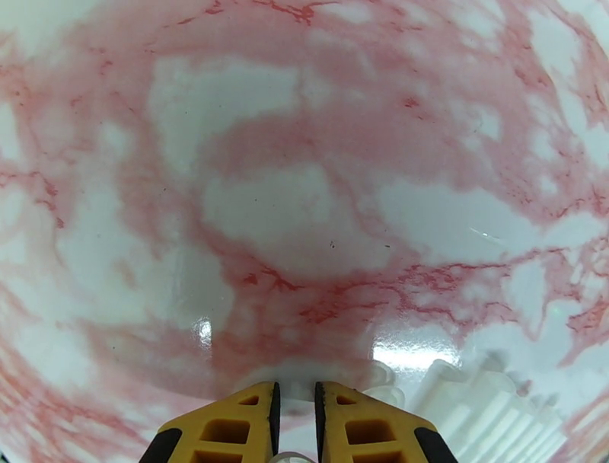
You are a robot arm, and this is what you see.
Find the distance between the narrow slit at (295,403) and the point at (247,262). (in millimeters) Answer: 50 mm.
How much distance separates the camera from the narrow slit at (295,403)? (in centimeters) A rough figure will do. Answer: 9 cm.
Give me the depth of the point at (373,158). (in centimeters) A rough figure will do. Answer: 7 cm.
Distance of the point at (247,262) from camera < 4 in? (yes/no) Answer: Yes.
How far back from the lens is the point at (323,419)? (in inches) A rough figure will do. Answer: 3 in.
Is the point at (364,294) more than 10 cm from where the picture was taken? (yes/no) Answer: No.
